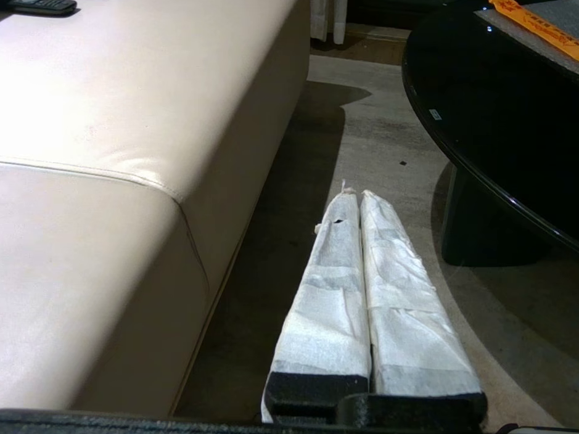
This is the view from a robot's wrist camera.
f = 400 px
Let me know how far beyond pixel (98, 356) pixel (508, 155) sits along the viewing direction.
0.136 metres
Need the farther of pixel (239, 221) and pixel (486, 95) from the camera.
Pixel (239, 221)
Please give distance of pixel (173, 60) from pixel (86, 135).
0.204 metres
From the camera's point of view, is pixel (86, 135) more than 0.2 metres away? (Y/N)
Y
